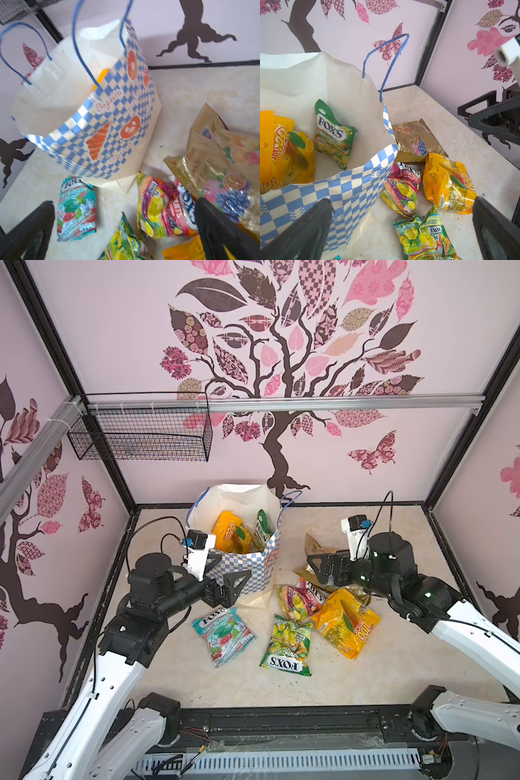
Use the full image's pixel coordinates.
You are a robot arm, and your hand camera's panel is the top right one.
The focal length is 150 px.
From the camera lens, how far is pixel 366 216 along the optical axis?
1.220 feet

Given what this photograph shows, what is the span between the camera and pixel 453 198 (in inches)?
15.20

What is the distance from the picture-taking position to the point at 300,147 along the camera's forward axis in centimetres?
37.6

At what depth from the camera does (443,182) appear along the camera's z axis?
392 millimetres

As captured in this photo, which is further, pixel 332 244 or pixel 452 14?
pixel 452 14

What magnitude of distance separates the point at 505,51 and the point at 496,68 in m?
0.547

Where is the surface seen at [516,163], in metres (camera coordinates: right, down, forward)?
(0.621, 0.151, 0.670)

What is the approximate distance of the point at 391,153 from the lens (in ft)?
0.606

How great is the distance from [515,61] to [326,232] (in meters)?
0.291

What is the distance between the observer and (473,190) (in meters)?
0.409

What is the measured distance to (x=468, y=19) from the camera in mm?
640

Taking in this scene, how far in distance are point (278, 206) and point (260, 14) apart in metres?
0.478

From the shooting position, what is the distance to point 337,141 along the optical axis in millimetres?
385

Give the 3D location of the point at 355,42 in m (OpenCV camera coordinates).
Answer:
(-0.136, -0.325, 0.575)

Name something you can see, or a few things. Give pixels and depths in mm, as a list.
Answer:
- paper bag (347, 187): 166 mm

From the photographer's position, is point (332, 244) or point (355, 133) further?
point (355, 133)

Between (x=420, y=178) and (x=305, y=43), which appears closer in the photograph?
(x=420, y=178)

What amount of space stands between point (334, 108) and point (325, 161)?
0.150 metres
